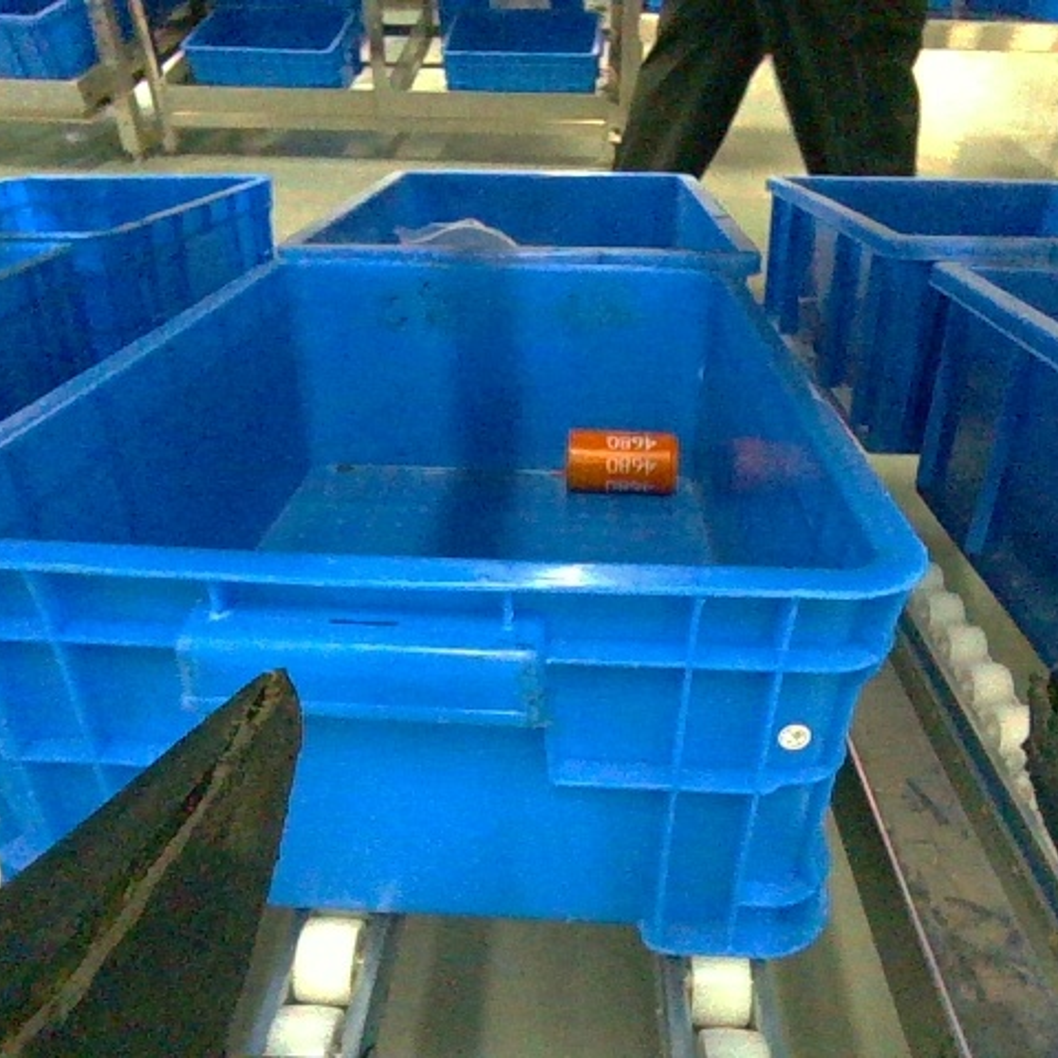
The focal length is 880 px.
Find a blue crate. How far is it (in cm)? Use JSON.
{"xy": [611, 219], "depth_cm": 99.3}
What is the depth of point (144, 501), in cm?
41.8
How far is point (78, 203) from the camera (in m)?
0.994
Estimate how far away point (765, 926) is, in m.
0.313
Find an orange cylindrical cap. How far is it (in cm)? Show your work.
Pixel: (607, 461)
Opposite edges: (567, 461), (677, 461)
Size in pixels = 677 - 567 = 110 px
True size ≈ 7.8 cm
Depth = focal length × true size / size in pixels = 880 × 7.8 / 110 = 62.4 cm
